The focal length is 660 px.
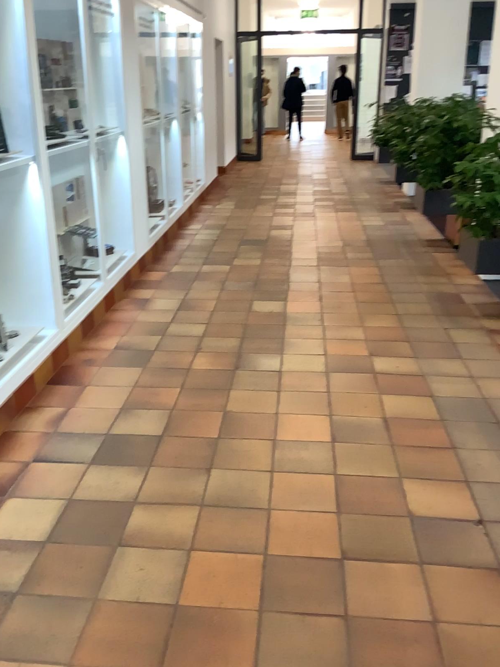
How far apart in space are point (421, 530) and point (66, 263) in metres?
3.20

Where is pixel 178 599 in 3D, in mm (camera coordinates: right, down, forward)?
(-218, 811, 2039)

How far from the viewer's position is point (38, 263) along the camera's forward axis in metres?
3.64

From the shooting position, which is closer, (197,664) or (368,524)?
(197,664)

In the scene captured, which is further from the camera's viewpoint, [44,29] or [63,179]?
[63,179]

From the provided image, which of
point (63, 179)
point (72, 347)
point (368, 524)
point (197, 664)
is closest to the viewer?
point (197, 664)

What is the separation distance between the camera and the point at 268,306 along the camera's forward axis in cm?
459

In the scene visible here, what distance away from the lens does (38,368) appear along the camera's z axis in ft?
11.6

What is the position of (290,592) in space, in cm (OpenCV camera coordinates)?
(12, 80, 206)

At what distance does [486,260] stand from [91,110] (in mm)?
2946

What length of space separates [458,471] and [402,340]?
1.41 metres

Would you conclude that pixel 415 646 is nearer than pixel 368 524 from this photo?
Yes

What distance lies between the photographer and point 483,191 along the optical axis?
429 centimetres

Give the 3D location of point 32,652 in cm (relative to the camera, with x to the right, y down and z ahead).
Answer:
(-60, 88, 185)

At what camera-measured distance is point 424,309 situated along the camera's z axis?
450 cm

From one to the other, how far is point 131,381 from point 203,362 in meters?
0.43

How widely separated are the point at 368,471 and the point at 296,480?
297mm

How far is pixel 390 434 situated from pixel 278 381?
2.38 feet

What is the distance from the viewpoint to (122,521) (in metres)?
2.39

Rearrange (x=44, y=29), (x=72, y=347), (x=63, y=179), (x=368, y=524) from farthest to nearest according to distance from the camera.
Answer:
(x=63, y=179), (x=44, y=29), (x=72, y=347), (x=368, y=524)

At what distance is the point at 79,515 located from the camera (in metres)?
2.42

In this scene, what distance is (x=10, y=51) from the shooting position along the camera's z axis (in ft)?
10.7

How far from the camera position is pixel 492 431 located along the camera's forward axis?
9.76 ft
